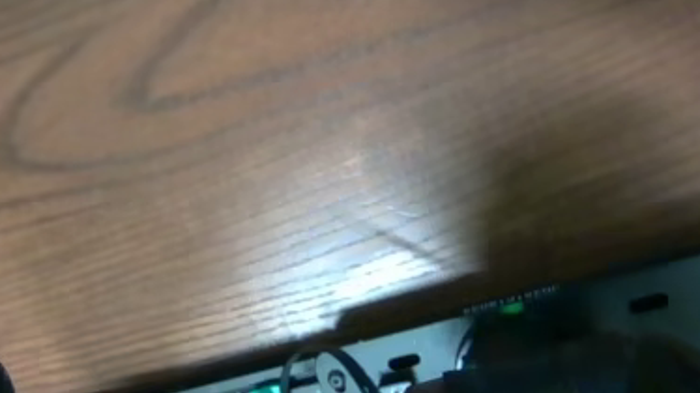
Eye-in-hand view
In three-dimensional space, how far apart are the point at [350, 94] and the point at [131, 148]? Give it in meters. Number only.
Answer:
0.128
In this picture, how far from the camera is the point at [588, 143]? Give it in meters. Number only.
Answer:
0.290
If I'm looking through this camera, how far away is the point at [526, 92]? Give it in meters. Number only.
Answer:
0.291
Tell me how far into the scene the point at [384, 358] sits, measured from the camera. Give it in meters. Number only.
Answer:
0.299
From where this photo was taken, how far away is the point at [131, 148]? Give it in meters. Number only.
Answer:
0.333
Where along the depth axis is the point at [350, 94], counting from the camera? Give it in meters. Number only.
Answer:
0.307
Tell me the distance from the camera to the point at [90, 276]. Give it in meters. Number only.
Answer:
0.350
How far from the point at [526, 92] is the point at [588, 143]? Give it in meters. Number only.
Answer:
0.037
